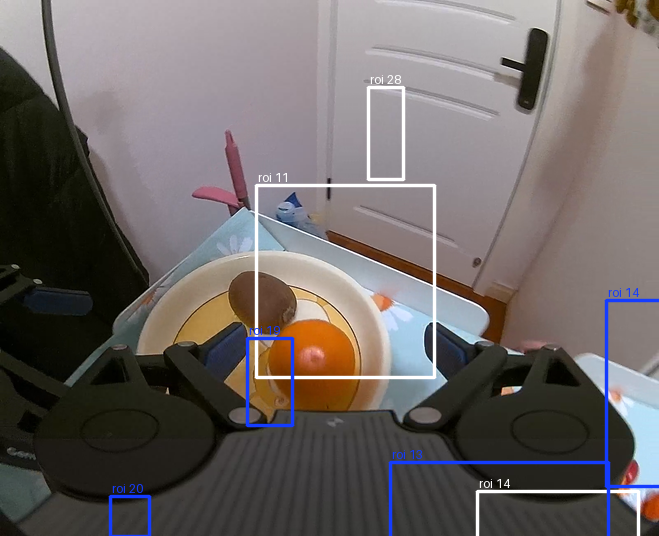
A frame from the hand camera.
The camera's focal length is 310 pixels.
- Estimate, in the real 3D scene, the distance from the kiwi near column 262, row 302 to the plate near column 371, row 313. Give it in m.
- 0.088 meters
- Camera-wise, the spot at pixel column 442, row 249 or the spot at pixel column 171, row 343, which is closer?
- The spot at pixel column 171, row 343
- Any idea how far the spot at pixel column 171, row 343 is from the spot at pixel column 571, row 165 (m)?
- 1.138 meters
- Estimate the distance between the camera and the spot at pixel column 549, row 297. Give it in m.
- 0.764 meters
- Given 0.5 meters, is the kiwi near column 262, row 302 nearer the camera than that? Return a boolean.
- True
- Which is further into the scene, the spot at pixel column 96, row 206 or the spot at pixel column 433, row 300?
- The spot at pixel column 96, row 206
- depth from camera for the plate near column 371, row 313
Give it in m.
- 0.243 meters
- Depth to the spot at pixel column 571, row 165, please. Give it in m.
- 0.764 meters
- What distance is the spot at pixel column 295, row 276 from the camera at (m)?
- 0.288 meters
